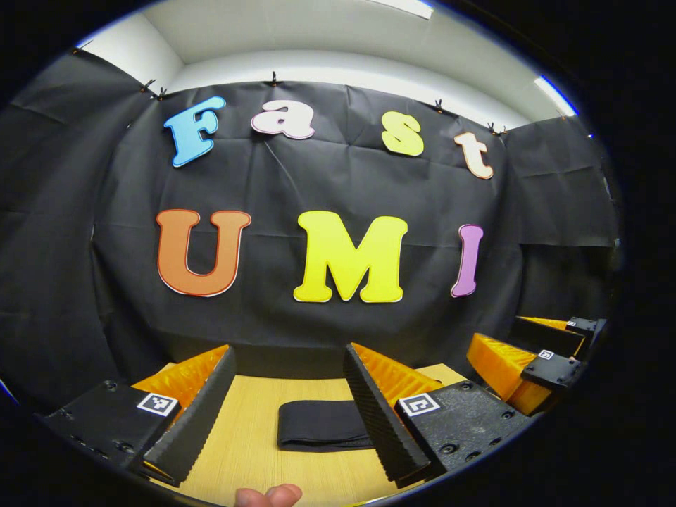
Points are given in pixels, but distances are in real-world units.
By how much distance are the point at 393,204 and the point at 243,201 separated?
0.425 metres

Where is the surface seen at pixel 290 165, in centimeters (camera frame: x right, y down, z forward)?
(-12.2, -28.0, 57.1)

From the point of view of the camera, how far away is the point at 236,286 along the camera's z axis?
22.06 inches

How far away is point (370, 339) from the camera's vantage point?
632 mm

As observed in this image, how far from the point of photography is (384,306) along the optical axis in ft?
2.084

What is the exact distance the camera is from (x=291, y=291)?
588 millimetres

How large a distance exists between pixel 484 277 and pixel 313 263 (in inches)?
25.00

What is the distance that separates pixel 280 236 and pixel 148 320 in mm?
530

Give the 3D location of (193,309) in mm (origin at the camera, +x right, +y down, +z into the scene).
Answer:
(-408, 186, 533)

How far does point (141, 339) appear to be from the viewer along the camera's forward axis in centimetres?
49.2

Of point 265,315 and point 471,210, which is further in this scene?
point 471,210

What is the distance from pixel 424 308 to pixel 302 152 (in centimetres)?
64.6

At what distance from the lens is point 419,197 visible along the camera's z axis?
648 millimetres

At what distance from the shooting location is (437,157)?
0.661 metres

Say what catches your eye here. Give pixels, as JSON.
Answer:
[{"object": "table", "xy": [248, 436]}]

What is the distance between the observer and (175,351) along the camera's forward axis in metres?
0.523

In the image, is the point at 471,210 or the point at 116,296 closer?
the point at 116,296
